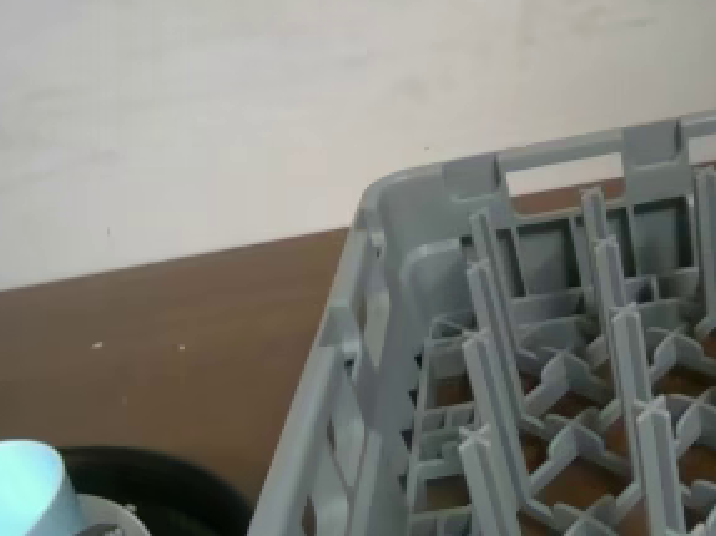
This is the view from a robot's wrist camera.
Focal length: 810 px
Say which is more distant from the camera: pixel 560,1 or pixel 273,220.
pixel 273,220
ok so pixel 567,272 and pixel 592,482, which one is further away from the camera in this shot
pixel 567,272
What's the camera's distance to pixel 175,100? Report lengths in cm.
63.2 centimeters
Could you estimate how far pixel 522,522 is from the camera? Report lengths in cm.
31.4 centimeters
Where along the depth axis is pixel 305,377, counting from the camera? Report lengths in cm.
28.4 centimeters
